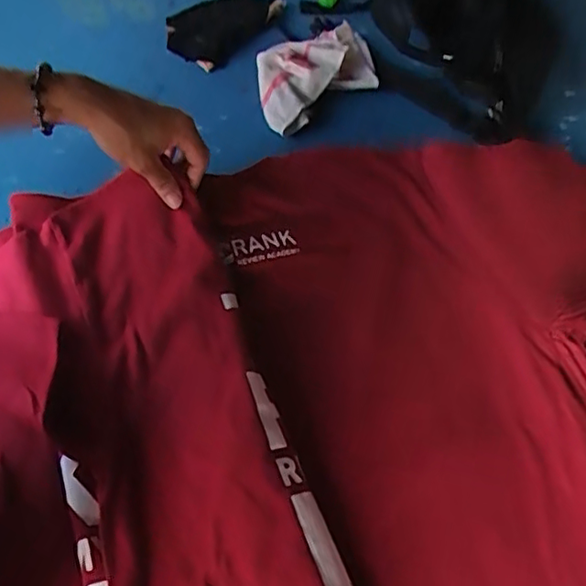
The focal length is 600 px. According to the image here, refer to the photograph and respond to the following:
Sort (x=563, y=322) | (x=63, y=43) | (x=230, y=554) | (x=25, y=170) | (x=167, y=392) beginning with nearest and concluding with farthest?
(x=230, y=554)
(x=167, y=392)
(x=563, y=322)
(x=25, y=170)
(x=63, y=43)

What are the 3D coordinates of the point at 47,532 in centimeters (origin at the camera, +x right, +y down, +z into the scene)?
(-17.6, 17.1, 42.5)

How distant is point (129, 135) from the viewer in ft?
1.64

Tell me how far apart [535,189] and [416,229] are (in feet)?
0.42

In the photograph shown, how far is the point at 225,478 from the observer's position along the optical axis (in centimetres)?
44.6

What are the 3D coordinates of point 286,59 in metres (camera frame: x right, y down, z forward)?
(-0.008, -0.283, 0.721)

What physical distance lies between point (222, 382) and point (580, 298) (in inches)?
13.44

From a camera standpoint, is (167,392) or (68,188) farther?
(68,188)

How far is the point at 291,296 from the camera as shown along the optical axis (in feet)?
1.84

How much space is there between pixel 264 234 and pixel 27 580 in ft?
1.11

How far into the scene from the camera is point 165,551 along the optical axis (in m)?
0.43

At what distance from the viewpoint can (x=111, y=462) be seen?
45.3 cm

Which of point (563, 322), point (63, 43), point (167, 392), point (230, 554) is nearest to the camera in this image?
point (230, 554)

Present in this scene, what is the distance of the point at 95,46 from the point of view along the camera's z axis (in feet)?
2.63

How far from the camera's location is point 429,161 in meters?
0.65

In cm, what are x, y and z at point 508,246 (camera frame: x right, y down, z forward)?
(21.2, -4.6, 58.7)

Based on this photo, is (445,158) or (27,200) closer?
(27,200)

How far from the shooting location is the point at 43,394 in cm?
45.3

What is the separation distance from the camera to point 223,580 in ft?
1.37

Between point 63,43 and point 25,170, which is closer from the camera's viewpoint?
point 25,170

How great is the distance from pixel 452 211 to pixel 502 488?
283 millimetres

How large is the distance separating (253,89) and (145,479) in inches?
18.81

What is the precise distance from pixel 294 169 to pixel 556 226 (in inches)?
10.65
